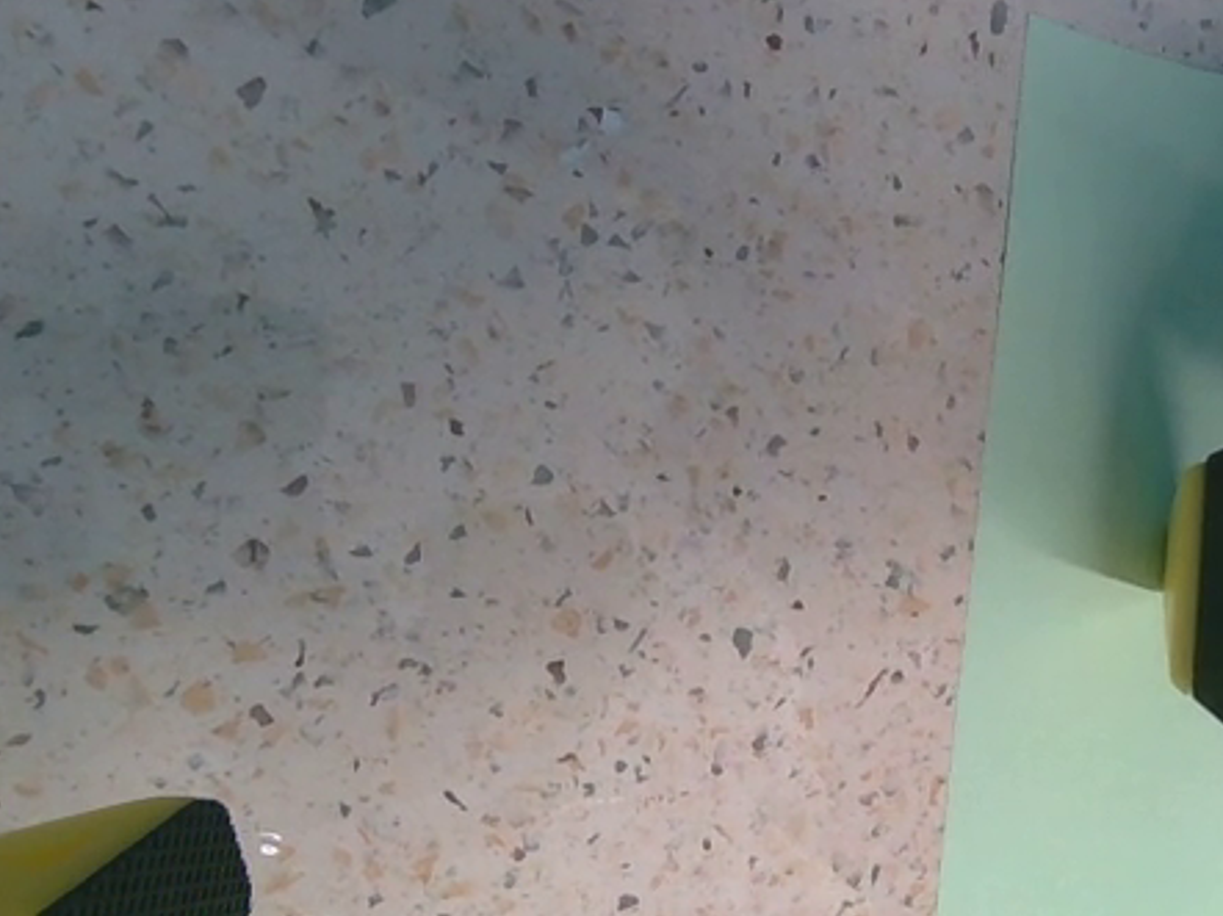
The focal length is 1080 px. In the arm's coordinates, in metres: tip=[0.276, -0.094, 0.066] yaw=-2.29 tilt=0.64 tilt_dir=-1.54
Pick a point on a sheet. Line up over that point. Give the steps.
Sheet: at (1099, 737)
Spot straight below the gripper: (548, 693)
Gap right in the image ≈ 0.100 m
Gap up in the image ≈ -0.020 m
Image right, in the arm's axes = (cos(yaw), sin(yaw)) = (cos(-2.29), sin(-2.29)) = (-0.659, -0.752)
Image up, in the arm's axes = (-sin(yaw), cos(yaw)) = (0.752, -0.659)
Move = gap right × image right + gap up × image up = 0.100 × (-0.659, -0.752) + (-0.020) × (0.752, -0.659) = (-0.081, -0.062) m
Goal = tip + move = (0.276, -0.094) + (-0.081, -0.062) = (0.195, -0.156) m
Distance to move = √((-0.081)² + (-0.062)²) = 0.102 m
Already lined up (within 0.02 m)? 0.102 ≥ 0.02, so no
